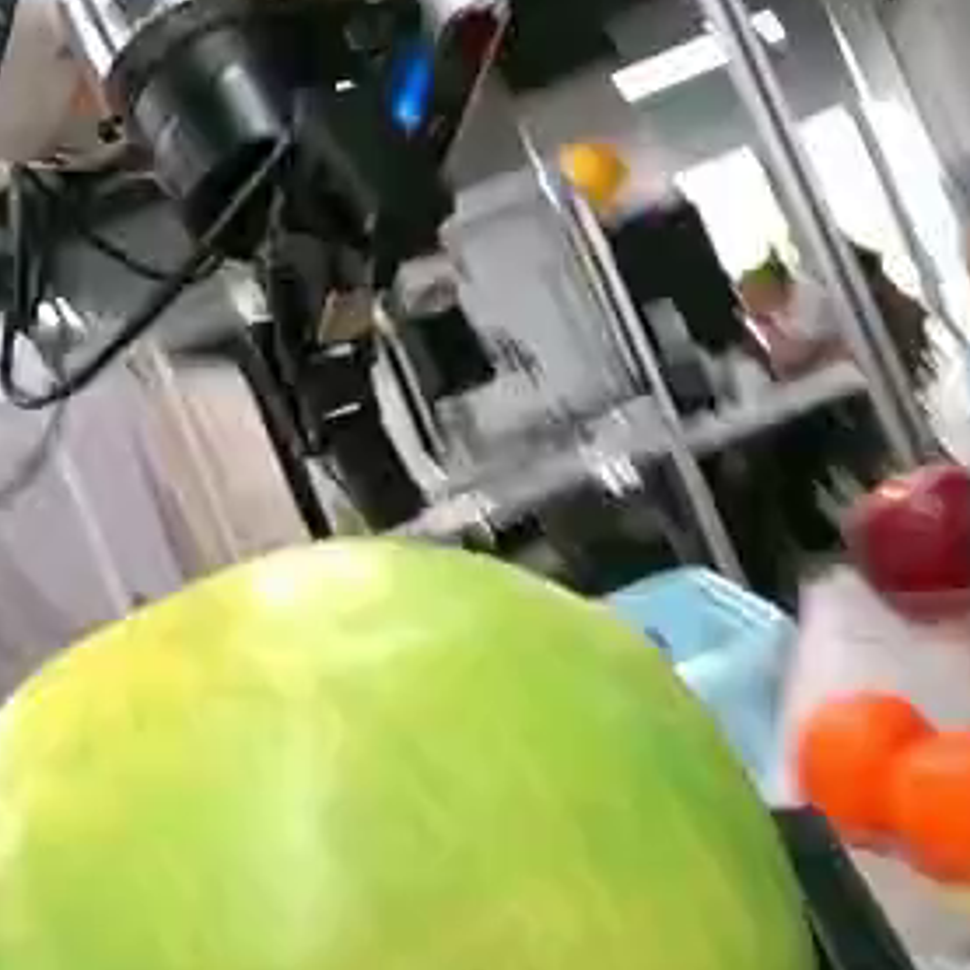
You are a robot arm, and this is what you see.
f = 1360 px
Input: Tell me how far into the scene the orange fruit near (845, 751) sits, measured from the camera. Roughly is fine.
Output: Roughly 614mm.
